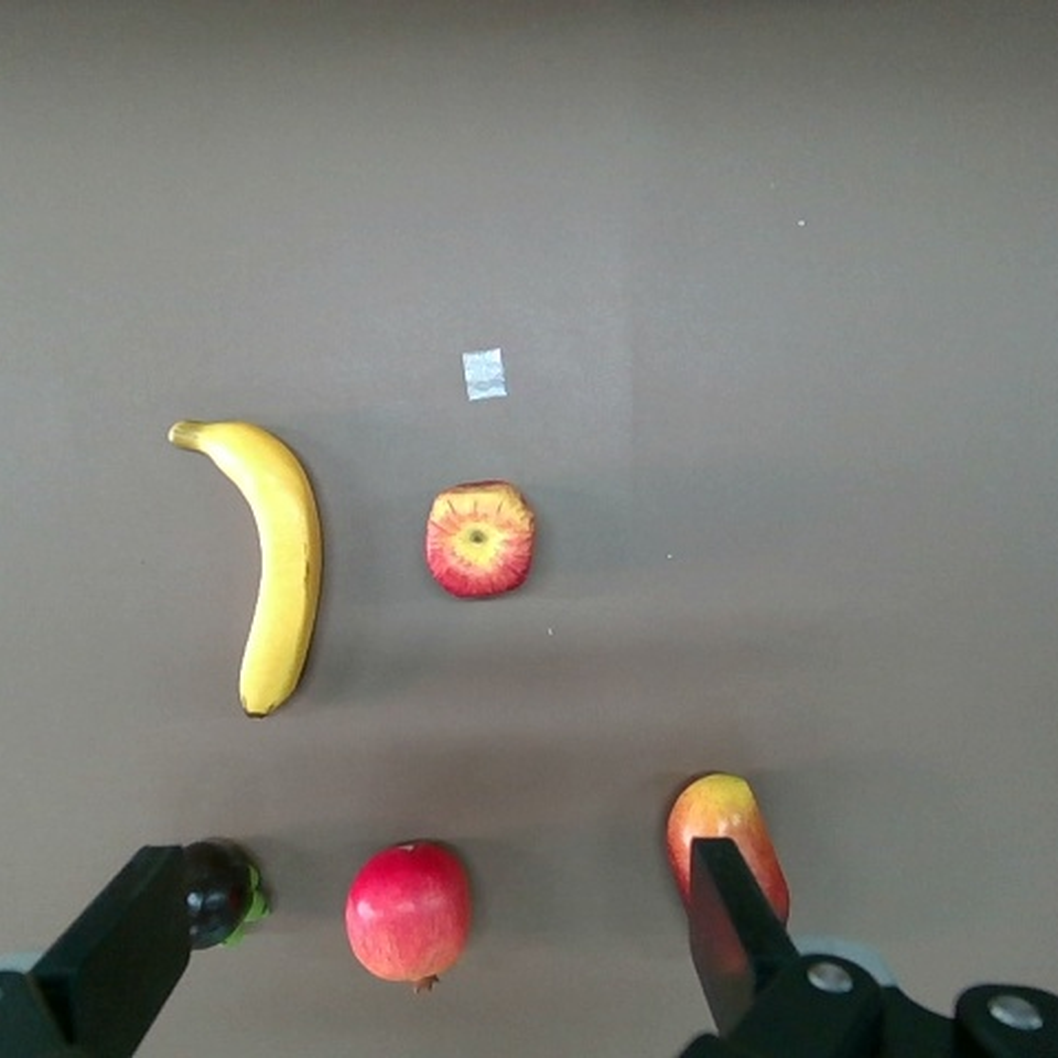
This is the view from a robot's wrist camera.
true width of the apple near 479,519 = 61 mm
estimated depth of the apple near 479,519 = 485 mm
